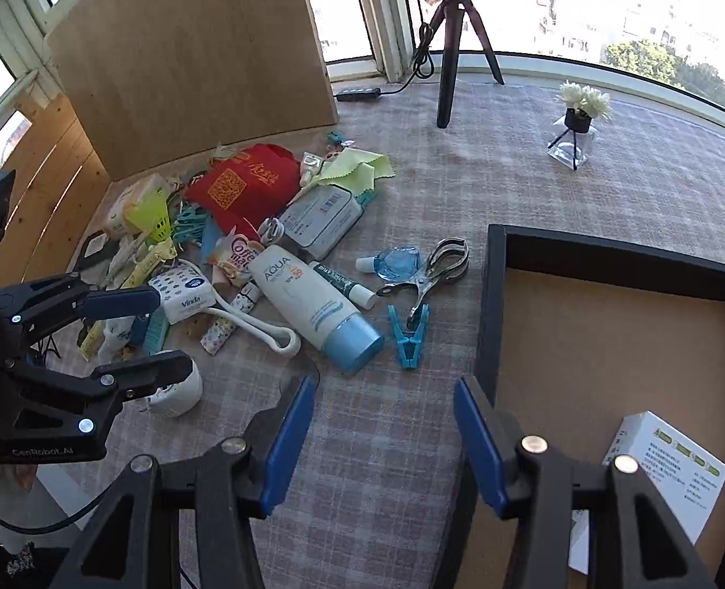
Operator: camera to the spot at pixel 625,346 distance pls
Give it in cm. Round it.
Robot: 21 centimetres
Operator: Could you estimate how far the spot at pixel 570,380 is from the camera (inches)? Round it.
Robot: 8 inches
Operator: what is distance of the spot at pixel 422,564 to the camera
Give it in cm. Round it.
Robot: 18 centimetres
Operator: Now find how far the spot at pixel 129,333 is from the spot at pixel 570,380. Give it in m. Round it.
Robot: 0.44 metres
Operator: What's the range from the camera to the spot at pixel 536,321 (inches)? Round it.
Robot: 10 inches
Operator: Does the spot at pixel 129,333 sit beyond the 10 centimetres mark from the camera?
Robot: yep
